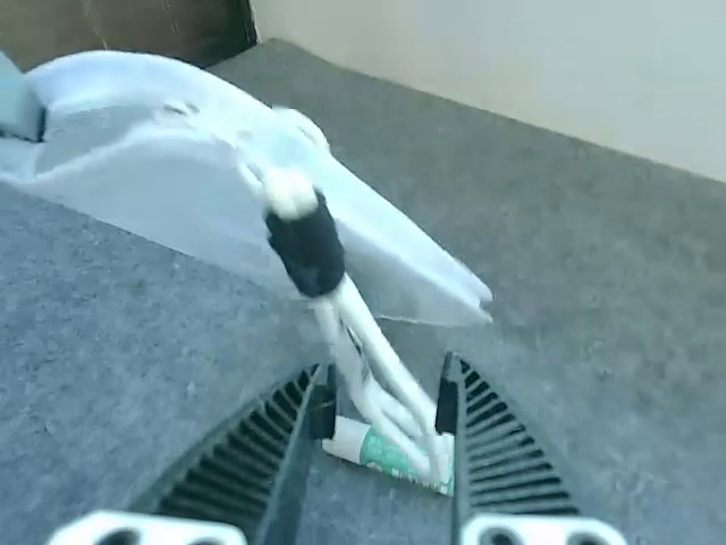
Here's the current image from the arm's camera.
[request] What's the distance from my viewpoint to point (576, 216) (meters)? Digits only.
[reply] 0.389
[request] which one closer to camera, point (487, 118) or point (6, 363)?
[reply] point (6, 363)
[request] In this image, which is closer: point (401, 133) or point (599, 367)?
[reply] point (599, 367)
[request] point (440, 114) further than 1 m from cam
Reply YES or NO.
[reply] NO.
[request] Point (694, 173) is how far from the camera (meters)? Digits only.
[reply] 0.417
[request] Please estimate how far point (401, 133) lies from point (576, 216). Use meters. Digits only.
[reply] 0.190
